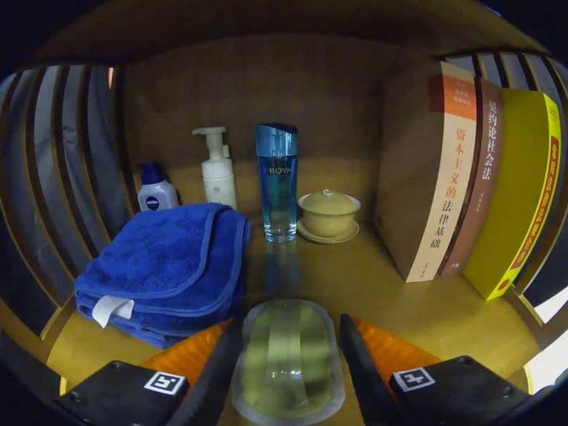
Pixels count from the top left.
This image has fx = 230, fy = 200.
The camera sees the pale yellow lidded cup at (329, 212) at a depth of 29.9 cm.
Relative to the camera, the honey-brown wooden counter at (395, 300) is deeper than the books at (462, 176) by 3.6 cm.
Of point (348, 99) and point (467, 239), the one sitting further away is point (348, 99).
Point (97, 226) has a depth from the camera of 26.5 cm.
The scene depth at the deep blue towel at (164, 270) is 17.9 cm.
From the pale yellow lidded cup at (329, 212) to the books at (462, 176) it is 17.3 cm.
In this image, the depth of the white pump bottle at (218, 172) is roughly 32.2 cm.
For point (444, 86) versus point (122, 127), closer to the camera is point (444, 86).
